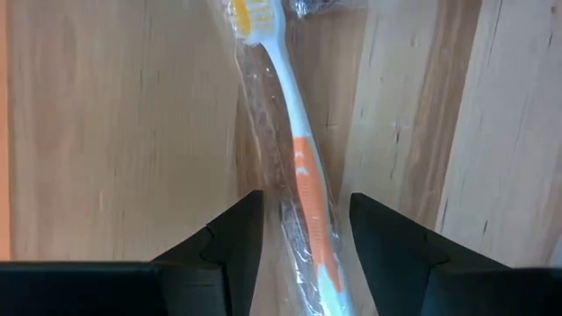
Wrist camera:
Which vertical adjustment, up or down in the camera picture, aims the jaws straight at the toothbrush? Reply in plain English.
To point right at the toothbrush, the image-frame shift for the gripper is up.
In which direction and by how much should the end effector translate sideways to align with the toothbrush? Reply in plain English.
I need to move sideways to line up with the toothbrush, and the move is 1.9 centimeters left.
